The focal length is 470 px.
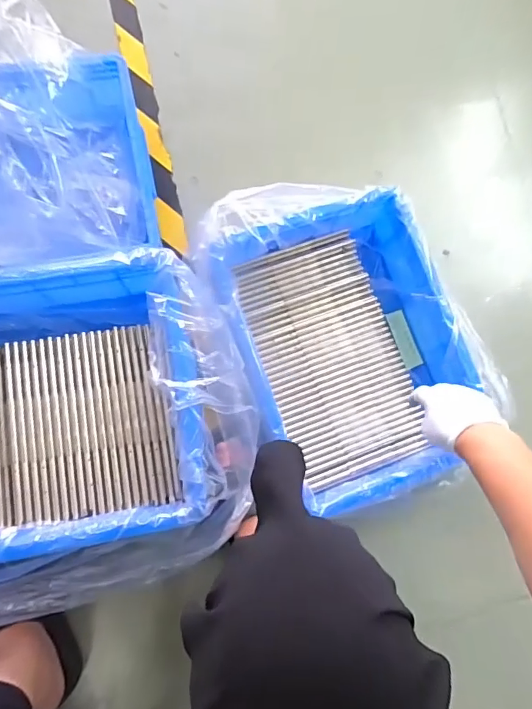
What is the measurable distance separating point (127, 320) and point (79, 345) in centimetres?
7.7

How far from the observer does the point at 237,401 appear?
1.771ft

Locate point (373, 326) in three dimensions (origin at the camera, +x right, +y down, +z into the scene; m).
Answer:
(0.168, -0.044, 0.726)

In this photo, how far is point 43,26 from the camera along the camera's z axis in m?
0.644

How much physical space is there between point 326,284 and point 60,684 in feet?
2.138

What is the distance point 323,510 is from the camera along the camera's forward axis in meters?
0.605

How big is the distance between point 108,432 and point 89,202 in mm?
349

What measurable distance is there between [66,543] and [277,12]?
998 mm

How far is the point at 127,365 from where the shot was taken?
566mm

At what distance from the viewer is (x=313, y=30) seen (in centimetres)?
93.8

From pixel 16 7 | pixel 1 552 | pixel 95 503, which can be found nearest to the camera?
pixel 1 552

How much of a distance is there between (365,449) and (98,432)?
1.248 ft

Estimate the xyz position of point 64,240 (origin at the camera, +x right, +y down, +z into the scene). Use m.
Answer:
(-0.282, -0.161, 0.654)

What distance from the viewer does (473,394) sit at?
1.883 ft

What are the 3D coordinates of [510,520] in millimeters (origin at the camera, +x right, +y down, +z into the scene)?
(215, 146, 411)

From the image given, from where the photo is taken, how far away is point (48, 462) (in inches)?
21.49

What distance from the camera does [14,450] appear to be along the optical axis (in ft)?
1.786

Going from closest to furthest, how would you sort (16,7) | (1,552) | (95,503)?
(1,552) < (95,503) < (16,7)

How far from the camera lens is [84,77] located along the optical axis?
2.178 ft

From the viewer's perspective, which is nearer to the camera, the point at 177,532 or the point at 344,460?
the point at 177,532

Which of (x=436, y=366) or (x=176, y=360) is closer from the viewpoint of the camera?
(x=176, y=360)

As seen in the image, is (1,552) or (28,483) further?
(28,483)

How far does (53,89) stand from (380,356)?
23.51 inches
